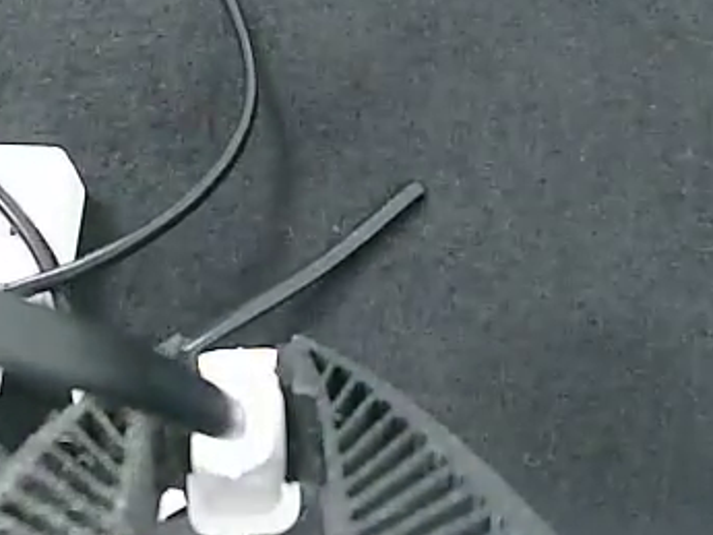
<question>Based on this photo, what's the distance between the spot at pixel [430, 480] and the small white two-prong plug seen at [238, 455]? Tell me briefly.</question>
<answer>My estimate is 2.8 centimeters.</answer>
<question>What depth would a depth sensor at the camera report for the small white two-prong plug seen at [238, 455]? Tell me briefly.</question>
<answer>Close to 11.8 centimeters.</answer>
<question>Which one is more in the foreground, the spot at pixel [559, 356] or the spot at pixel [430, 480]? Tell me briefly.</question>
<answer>The spot at pixel [430, 480], I think.</answer>
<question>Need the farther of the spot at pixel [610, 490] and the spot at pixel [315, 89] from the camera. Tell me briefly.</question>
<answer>The spot at pixel [315, 89] is more distant.</answer>
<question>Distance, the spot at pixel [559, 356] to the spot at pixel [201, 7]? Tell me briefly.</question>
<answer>About 13.0 centimeters, straight-line.</answer>
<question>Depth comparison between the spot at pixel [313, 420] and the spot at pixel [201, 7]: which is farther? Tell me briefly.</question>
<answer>The spot at pixel [201, 7], it's more distant.</answer>
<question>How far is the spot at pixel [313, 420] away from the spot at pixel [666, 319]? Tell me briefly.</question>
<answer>About 12.7 centimeters apart.</answer>
